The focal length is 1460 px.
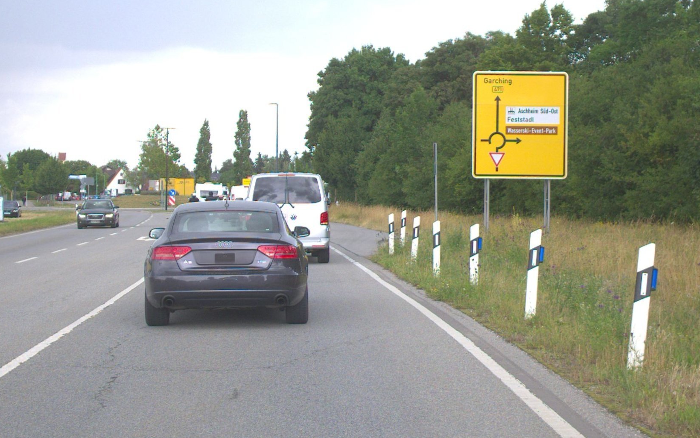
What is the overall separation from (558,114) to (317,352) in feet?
90.5

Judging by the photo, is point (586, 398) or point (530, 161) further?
point (530, 161)

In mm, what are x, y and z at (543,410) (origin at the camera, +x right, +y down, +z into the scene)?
(1342, 1316, 10191)

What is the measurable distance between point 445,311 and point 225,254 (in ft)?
13.0

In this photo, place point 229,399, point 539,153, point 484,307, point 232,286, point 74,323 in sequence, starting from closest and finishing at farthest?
point 229,399 → point 232,286 → point 74,323 → point 484,307 → point 539,153

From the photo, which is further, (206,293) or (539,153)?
(539,153)

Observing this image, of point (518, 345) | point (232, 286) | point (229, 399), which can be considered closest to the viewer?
point (229, 399)

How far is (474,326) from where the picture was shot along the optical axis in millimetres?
16215

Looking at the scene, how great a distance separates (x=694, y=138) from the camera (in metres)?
43.9

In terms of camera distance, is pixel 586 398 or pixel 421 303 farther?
pixel 421 303

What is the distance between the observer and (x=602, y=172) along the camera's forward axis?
169 feet

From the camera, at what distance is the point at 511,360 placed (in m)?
13.1

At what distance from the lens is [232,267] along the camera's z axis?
1548 cm

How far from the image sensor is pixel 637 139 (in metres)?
50.4

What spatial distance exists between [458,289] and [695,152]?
25.9 metres

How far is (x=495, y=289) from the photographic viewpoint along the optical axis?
21332 mm

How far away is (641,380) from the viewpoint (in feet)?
36.0

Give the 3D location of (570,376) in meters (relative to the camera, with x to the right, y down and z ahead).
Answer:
(1.79, 1.27, 11.93)

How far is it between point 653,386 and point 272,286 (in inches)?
219

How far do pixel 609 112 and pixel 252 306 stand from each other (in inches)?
1757

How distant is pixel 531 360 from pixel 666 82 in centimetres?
3890

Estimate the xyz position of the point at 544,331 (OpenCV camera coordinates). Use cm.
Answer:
(203, 117, 1535)

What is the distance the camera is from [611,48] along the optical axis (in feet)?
259
